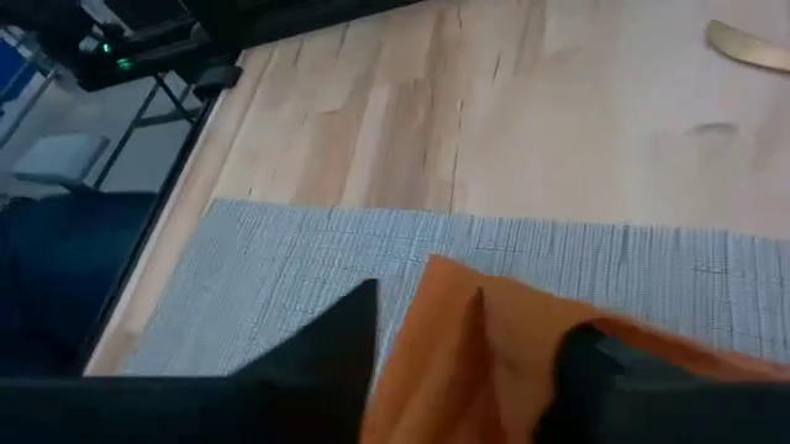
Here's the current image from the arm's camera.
In the wrist-mounted camera's frame, is an up or a down shift needed to point at the napkin seen at (475, 323)?
down
Given the gripper's current pointing direction, how far ahead of the fingertips is the napkin seen at (475, 323)?
58 millimeters
hmm, the napkin seen at (475, 323)... left of my hand or right?
right
